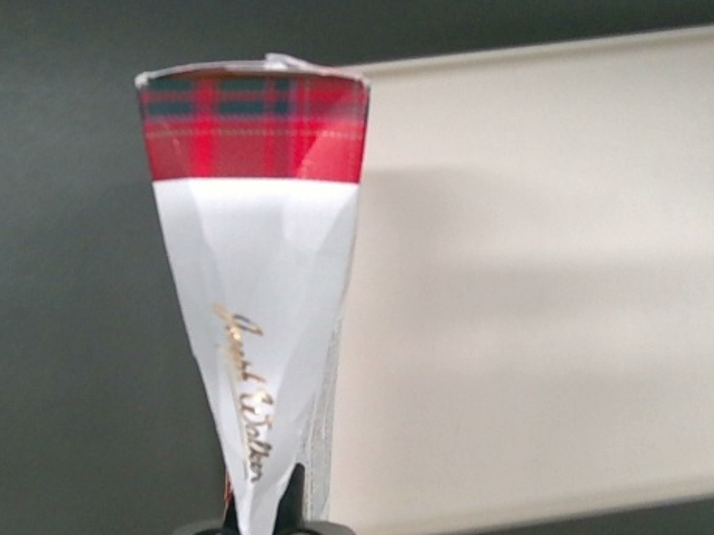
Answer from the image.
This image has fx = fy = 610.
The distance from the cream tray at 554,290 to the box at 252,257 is 10.6 inches.
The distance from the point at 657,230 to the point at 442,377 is 5.8 inches.
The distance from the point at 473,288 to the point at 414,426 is 3.4 inches.
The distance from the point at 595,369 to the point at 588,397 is 0.7 inches.
